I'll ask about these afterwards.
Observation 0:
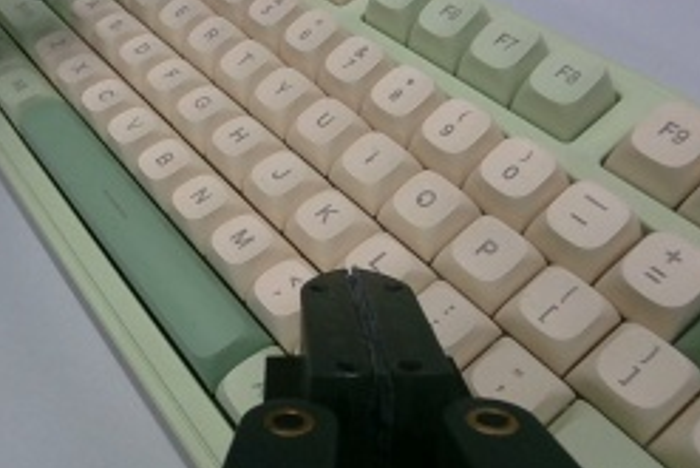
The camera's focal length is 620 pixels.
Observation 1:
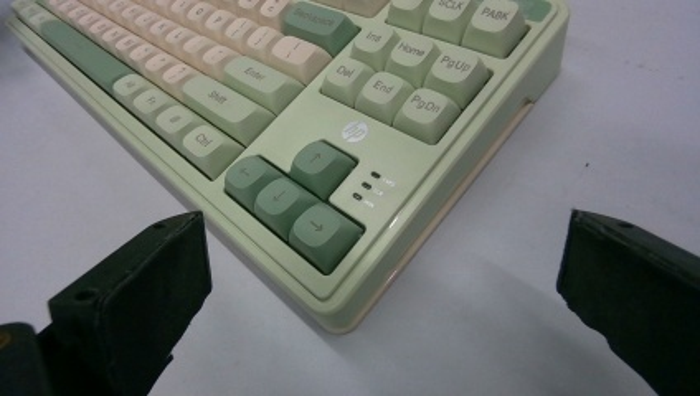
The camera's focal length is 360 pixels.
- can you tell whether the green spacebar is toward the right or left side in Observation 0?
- left
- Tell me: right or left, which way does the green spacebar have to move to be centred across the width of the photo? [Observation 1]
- right
